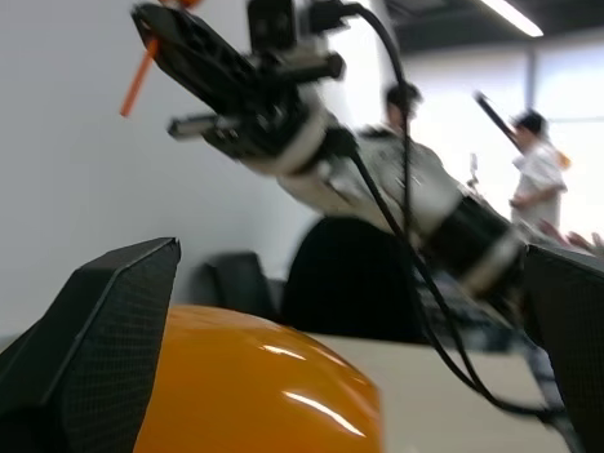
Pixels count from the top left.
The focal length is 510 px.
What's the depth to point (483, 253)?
34.8 cm
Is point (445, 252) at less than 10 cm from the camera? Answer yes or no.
no
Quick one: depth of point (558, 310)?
8.8 cm
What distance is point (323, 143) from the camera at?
34.7 cm
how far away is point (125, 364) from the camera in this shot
7.6 cm
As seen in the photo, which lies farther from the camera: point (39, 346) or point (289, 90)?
point (289, 90)
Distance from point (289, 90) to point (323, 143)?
4.7 cm
